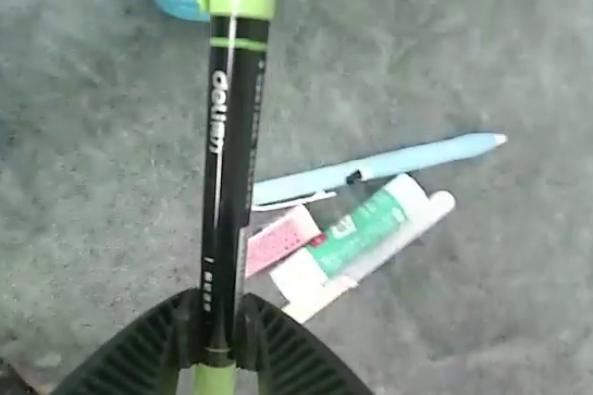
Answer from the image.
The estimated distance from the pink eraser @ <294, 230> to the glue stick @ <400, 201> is 5.3 centimetres.
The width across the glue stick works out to 1.9 centimetres.
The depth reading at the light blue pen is 23.8 centimetres.
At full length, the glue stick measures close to 8.4 centimetres.
